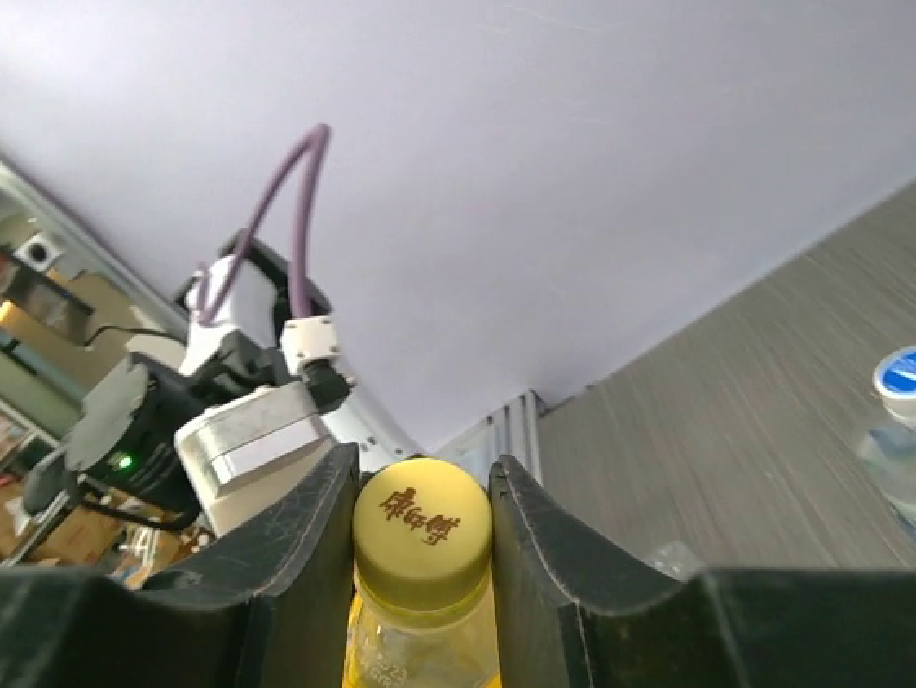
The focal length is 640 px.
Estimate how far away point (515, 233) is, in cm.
77.8
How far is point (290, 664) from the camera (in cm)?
7.8
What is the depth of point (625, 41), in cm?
65.9
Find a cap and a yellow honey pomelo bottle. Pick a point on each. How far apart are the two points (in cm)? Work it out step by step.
Cap: at (421, 514), depth ≈ 13.0 cm
Yellow honey pomelo bottle: at (442, 555), depth ≈ 12.4 cm
Difference in the image plane ≈ 0.8 cm
Depth difference = 13.0 − 12.4 = 0.6 cm
Total distance = √(difference in the image plane² + depth difference²) = √(0.8² + 0.6²) = 1.0 cm
